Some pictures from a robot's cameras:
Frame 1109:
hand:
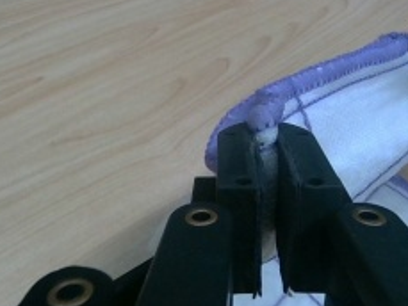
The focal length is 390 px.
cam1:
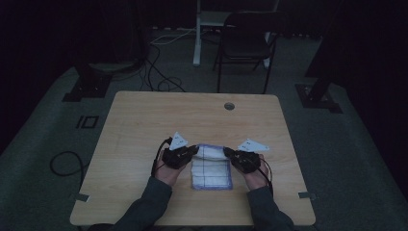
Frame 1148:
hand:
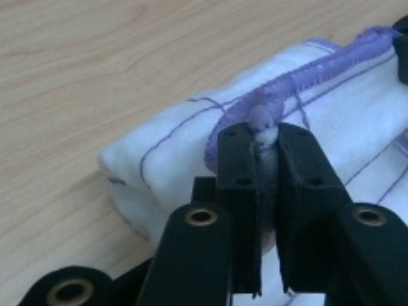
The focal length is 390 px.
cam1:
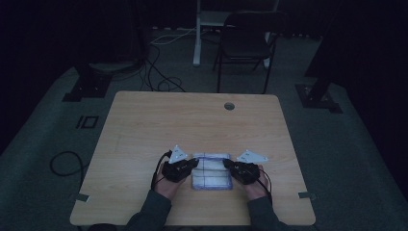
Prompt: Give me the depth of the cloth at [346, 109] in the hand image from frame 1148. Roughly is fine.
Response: 117 mm.

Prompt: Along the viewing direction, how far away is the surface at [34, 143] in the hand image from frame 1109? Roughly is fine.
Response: 231 mm.

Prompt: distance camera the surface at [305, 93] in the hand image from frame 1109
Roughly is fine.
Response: 105 mm.

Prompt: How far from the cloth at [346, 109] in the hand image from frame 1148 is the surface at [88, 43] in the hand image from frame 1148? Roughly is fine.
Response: 167 mm.

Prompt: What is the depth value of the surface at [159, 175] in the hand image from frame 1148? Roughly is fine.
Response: 135 mm.

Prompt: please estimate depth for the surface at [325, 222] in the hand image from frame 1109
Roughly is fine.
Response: 73 mm.

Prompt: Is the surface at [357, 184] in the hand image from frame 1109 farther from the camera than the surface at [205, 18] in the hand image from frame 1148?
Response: Nope.

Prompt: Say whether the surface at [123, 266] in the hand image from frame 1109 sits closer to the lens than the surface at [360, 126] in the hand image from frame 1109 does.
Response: Nope.

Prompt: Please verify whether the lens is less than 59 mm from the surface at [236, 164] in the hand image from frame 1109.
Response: Nope.

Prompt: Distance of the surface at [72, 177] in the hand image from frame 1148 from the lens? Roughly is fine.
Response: 174 mm.

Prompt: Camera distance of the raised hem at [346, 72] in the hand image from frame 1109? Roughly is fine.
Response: 116 mm.

